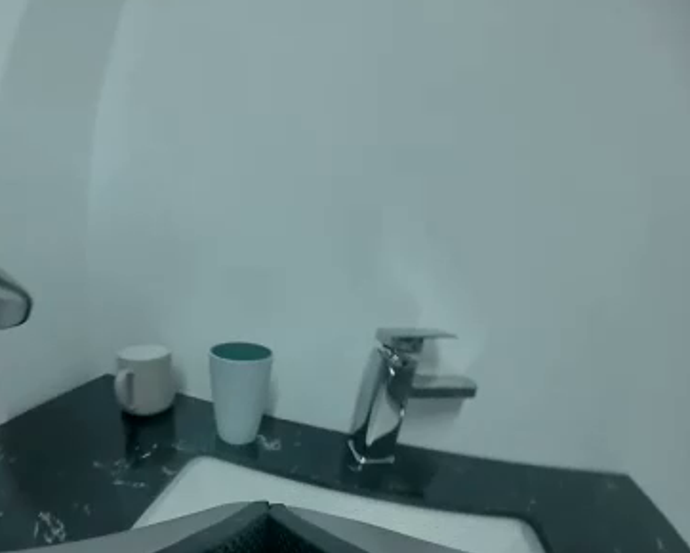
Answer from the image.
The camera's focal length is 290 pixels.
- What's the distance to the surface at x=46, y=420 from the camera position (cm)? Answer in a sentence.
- From the viewpoint of this photo, the surface at x=46, y=420 is 25.0cm away.
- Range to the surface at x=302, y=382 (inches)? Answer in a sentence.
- The estimated depth of the surface at x=302, y=382 from the camera is 16.9in.
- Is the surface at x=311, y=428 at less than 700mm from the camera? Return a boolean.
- True
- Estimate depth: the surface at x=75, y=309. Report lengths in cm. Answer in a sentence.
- From the lens, the surface at x=75, y=309 is about 39.5cm away.
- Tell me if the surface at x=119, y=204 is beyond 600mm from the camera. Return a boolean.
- False
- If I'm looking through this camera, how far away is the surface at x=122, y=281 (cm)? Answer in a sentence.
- From the lens, the surface at x=122, y=281 is about 42.1cm away.
